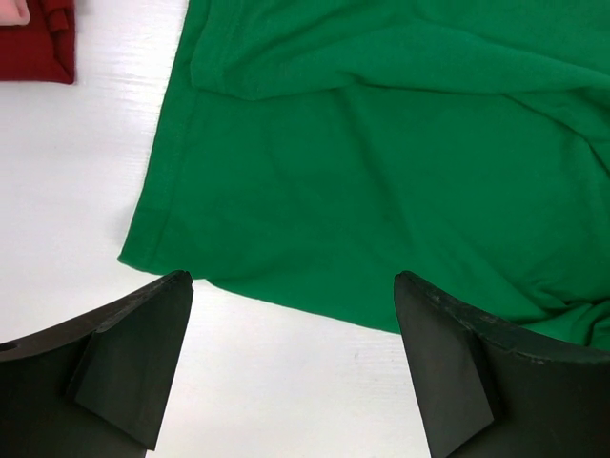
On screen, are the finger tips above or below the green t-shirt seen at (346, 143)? Below.
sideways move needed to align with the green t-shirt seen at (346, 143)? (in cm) Right: 3.2 cm.
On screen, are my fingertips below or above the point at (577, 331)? Above.
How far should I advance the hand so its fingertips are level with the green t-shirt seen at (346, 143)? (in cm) Roughly 12.4 cm.
